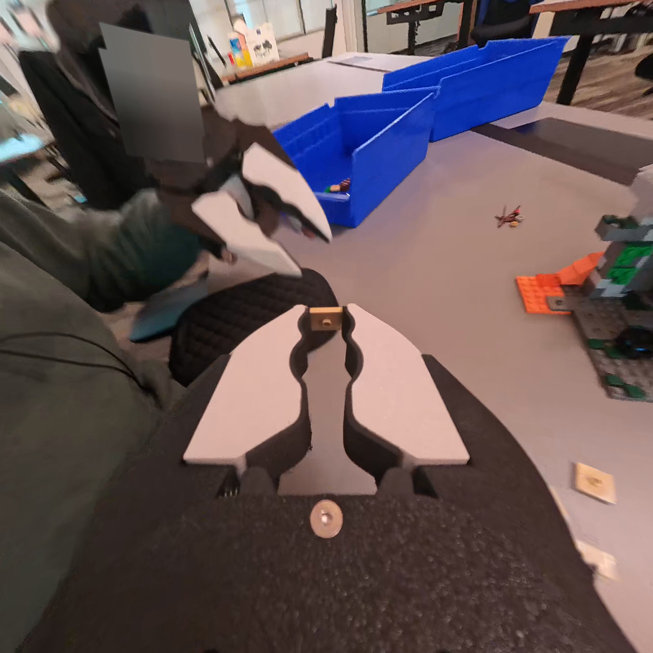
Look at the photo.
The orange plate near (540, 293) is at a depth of 0.257 meters.
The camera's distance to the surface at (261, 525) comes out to 0.049 meters.
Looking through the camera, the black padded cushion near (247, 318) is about 0.290 meters away.
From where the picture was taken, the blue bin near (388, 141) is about 0.376 meters away.
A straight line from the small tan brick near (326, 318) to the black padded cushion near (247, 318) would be 0.178 meters long.
